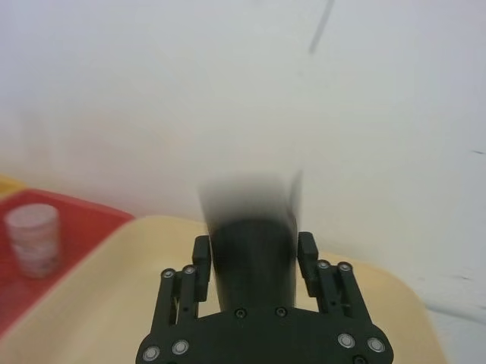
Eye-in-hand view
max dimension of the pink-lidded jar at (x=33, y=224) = 89 mm
